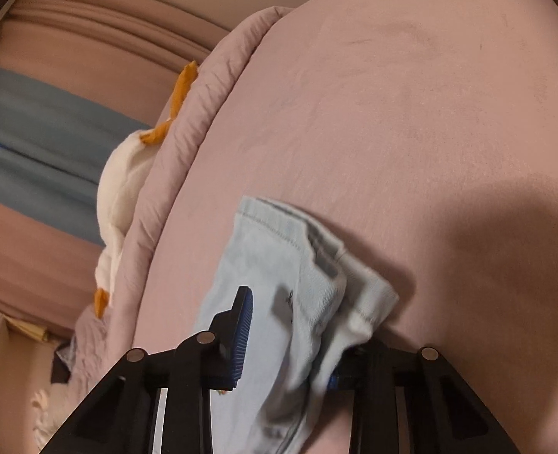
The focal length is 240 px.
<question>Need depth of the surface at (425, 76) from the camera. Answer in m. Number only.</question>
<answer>0.09</answer>
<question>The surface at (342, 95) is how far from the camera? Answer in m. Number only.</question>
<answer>0.14</answer>
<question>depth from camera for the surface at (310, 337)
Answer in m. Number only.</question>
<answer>0.09</answer>
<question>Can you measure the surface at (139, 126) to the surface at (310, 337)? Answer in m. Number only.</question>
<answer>1.30</answer>
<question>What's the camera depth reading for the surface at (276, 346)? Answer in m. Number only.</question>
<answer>0.12</answer>
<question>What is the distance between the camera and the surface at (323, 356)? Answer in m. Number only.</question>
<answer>0.08</answer>
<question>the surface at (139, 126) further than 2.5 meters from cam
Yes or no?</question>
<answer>No</answer>
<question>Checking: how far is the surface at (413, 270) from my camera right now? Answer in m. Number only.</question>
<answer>0.08</answer>
